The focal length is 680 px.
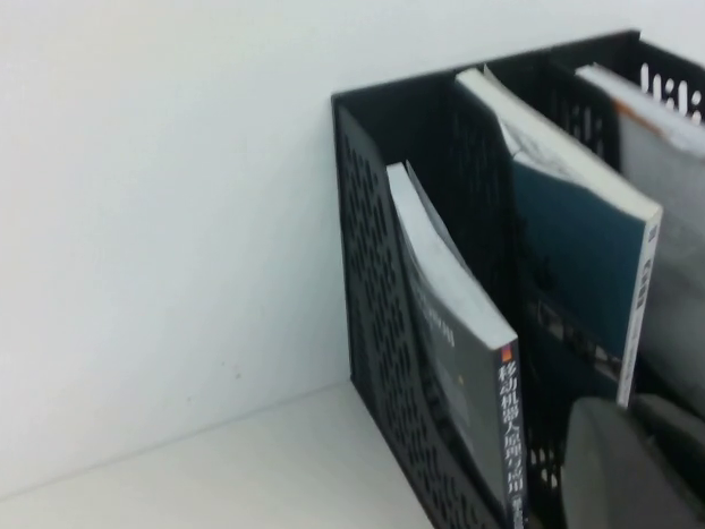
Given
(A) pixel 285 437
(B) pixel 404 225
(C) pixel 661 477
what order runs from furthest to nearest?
1. (A) pixel 285 437
2. (B) pixel 404 225
3. (C) pixel 661 477

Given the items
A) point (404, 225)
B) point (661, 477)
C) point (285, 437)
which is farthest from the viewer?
point (285, 437)

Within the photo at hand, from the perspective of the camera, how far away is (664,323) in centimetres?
49.0

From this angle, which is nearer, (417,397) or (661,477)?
(661,477)

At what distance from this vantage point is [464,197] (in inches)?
19.48

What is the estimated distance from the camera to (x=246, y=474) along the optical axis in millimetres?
580

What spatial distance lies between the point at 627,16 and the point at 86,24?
0.385 metres

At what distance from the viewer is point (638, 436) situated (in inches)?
3.71

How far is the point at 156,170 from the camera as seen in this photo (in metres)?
0.451

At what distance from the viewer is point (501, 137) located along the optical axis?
1.366ft

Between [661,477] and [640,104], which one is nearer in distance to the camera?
[661,477]

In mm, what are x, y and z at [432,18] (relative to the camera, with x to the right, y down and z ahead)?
(54, -166, 465)

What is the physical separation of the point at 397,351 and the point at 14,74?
0.963 ft

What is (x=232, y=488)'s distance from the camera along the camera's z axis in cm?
56.9

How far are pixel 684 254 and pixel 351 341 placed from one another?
276 mm

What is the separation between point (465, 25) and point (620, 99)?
0.116m

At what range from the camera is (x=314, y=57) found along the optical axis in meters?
0.448

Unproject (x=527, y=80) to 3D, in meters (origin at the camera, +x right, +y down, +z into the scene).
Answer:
(0.127, -0.133, 0.501)

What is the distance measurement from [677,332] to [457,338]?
22.3 cm

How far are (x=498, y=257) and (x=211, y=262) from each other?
0.209 meters

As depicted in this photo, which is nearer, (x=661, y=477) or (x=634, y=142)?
(x=661, y=477)

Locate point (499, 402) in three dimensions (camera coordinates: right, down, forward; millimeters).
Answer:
(70, 66, 328)

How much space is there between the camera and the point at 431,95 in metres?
0.480
